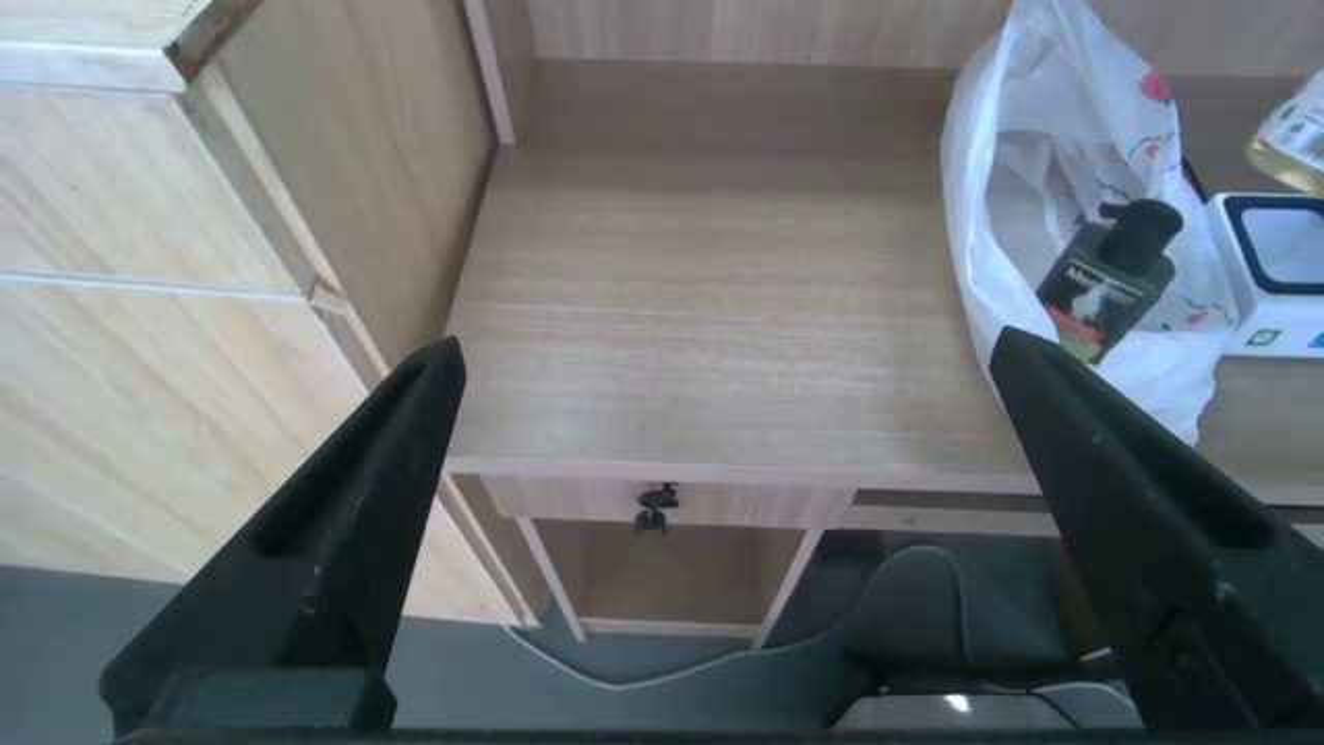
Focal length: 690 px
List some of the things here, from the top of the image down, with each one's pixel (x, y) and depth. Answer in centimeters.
1. white plastic bag: [1056, 118]; 56.6 cm
2. wooden drawer cabinet: [222, 222]; 35.0 cm
3. white box: [1271, 247]; 48.3 cm
4. black bottle: [1105, 278]; 42.8 cm
5. wooden drawer cabinet: [514, 497]; 54.9 cm

